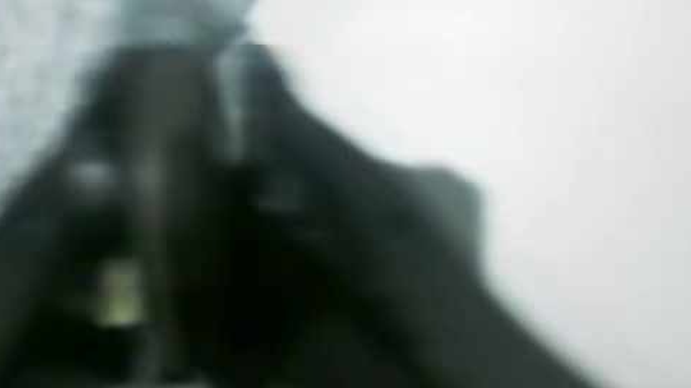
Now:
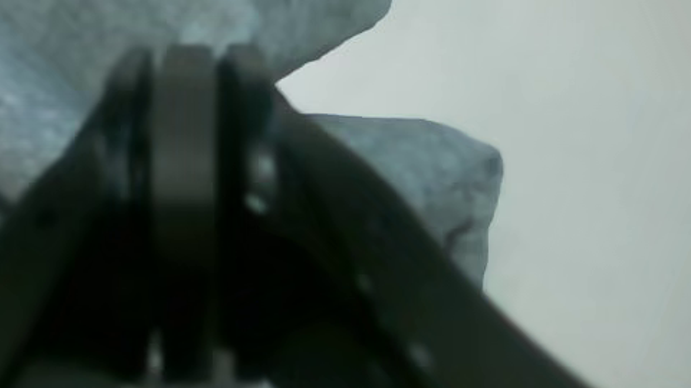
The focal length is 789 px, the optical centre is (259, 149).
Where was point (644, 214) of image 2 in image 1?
out of view
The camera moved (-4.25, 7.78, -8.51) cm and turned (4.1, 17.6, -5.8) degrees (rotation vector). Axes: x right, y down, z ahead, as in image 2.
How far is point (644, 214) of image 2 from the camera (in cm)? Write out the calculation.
Match in image 1: out of view, so can't triangulate
Depth ≈ 20.7 cm
